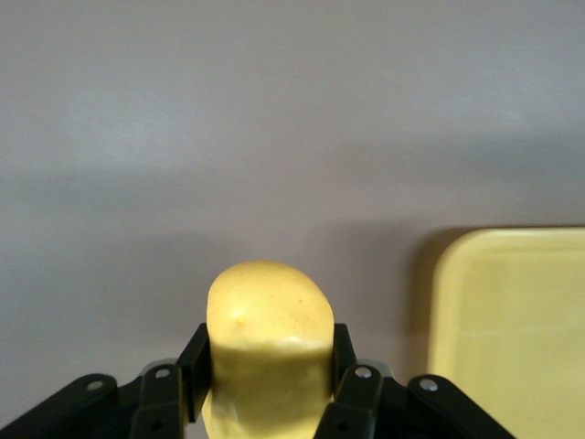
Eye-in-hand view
Q1. Taking depth into account, what's the distance between the spot at (62,286) and the spot at (296,51)?
A1. 0.262 m

Q2. depth from camera for the spot at (227,375)
A2. 0.127 m

Q3. Give an estimate of the distance between the spot at (174,159) and the potato at (267,338).
A3. 0.182 m

Q4. From where this photo was taken, how far away is the potato at (267,338)?
A4. 0.124 m

Q5. How long would a straight line from the spot at (49,187) to the spot at (227,375) be?
A5. 0.238 m

Q6. For the spot at (62,286) and the spot at (258,89), which is farther from the camera?
A6. the spot at (62,286)

Q7. Distance of the spot at (49,187) from the lens?
A7. 0.274 m

Q8. What distance is the spot at (296,51) from the camera at?
A8. 0.241 m

